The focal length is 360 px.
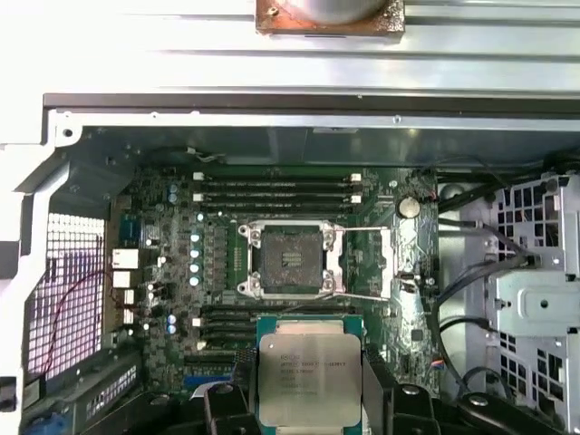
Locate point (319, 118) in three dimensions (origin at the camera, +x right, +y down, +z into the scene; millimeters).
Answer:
(18, -58, 203)

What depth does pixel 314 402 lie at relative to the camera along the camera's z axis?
15.0 centimetres

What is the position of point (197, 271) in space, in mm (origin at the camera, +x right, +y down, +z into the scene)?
(-87, 48, 344)

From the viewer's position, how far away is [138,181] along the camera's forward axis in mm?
350

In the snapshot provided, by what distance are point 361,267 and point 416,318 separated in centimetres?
7.2

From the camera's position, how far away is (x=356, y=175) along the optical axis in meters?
0.334

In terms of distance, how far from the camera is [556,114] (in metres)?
0.204

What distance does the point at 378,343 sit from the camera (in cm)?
34.4

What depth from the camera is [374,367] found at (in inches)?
5.21

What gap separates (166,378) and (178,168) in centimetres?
20.2

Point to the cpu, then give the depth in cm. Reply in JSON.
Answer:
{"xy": [304, 373], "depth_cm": 15.1}

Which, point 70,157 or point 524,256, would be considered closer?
point 70,157

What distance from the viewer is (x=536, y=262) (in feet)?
0.971

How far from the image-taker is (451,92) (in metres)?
0.382

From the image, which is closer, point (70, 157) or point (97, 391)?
point (70, 157)

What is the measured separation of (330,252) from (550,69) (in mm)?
315

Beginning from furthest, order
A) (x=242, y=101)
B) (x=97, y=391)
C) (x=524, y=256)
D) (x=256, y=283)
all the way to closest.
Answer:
(x=256, y=283)
(x=524, y=256)
(x=97, y=391)
(x=242, y=101)

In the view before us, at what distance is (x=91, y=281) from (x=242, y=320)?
5.32 inches
